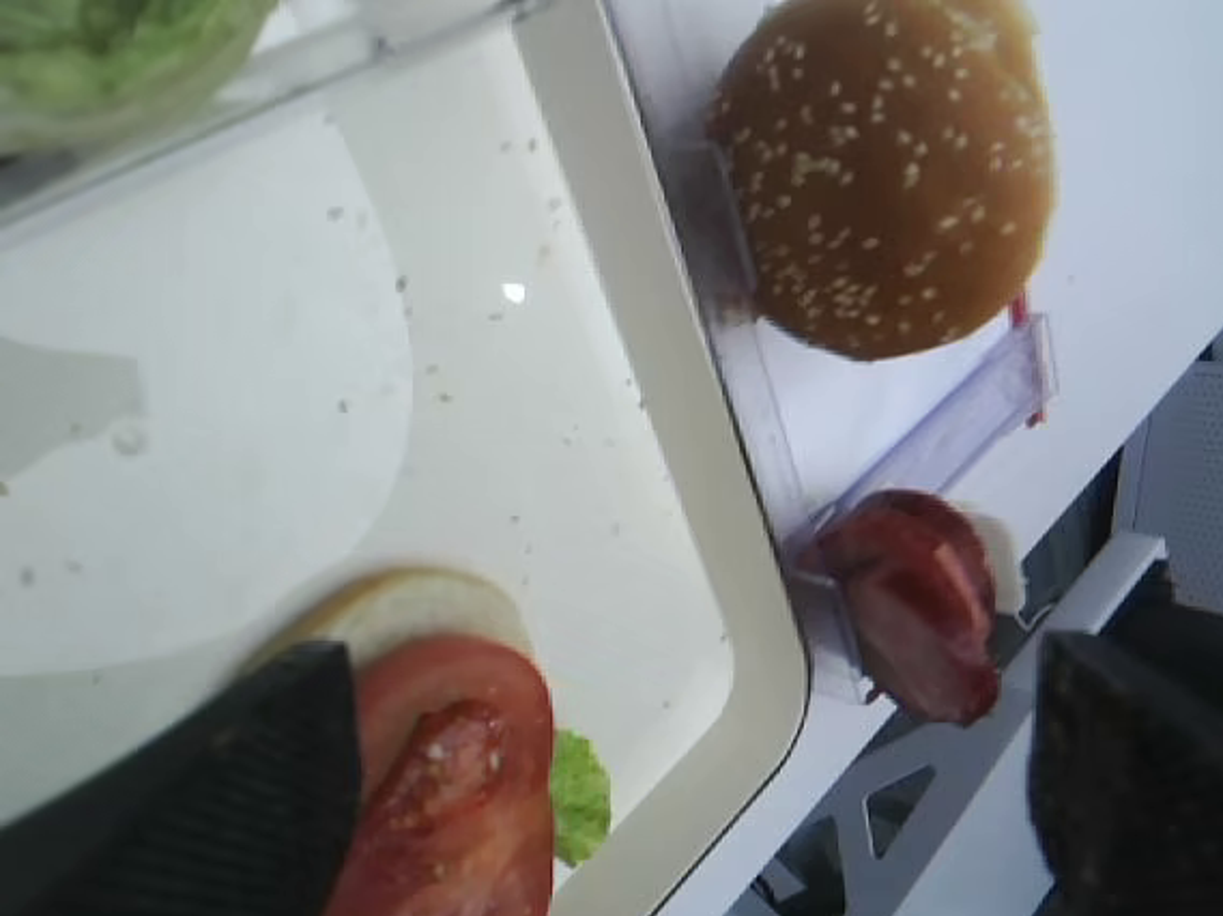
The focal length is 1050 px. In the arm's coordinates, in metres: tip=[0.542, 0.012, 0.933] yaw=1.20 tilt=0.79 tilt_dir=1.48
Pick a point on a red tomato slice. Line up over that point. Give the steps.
Red tomato slice: pixel (437, 908)
Going straight down, the gripper lands at: (222, 521)
Error right in the image ~ 0.027 m
Error up in the image ~ -0.086 m
Image right, in the arm's axes = (cos(yaw), sin(yaw)) = (cos(1.20), sin(1.20)) = (0.362, 0.932)
Image up, in the arm's axes = (-sin(yaw), cos(yaw)) = (-0.932, 0.362)
Move = error right * image right + error up * image up = 0.027 * (0.362, 0.932) + (-0.086) * (-0.932, 0.362) = (0.090, -0.006) m
New position = tip + move = (0.542, 0.012) + (0.090, -0.006) = (0.632, 0.006) m
Distance to move = sqrt(0.090**2 + (-0.006)**2) = 0.090 m
Already lined up (within 0.02 m)? 0.090 >= 0.02, so no
